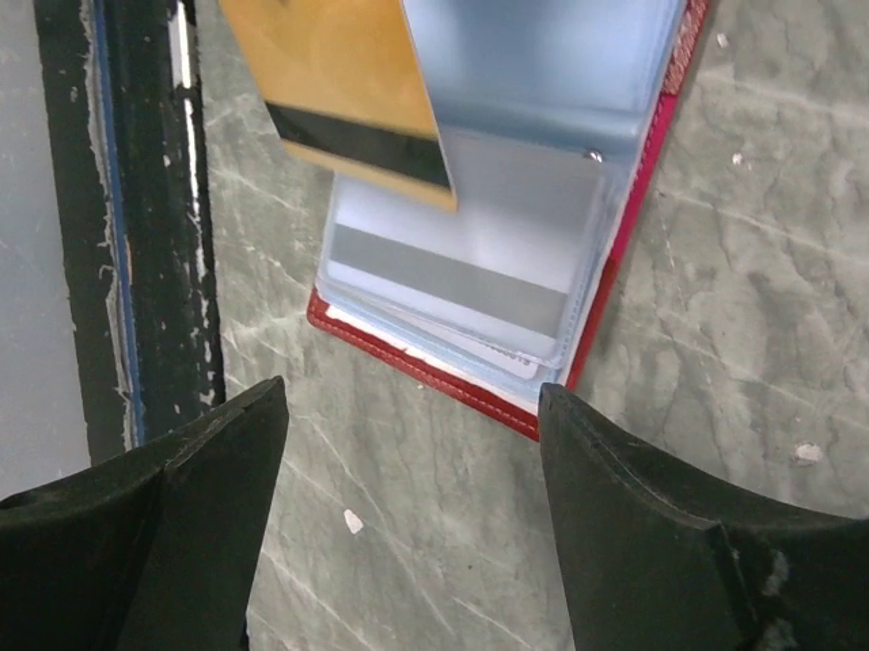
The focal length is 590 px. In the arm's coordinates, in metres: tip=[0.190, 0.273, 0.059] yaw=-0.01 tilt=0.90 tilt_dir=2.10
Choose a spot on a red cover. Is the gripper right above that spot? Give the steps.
Red cover: pixel (451, 385)
Spot straight below the gripper: (478, 371)
Gap right in the image ~ -0.011 m
Gap up in the image ~ -0.007 m
Image right, in the arm's axes = (cos(yaw), sin(yaw)) = (cos(-0.01), sin(-0.01)) = (1.000, -0.010)
Image up, in the arm's axes = (-sin(yaw), cos(yaw)) = (0.010, 1.000)
Move = gap right * image right + gap up * image up = -0.011 * (1.000, -0.010) + (-0.007) * (0.010, 1.000) = (-0.011, -0.007) m
New position = tip + move = (0.190, 0.273) + (-0.011, -0.007) = (0.179, 0.266) m
Distance to move = sqrt((-0.011)**2 + (-0.007)**2) = 0.013 m
Lined up (within 0.02 m)? 0.013 < 0.02, so yes
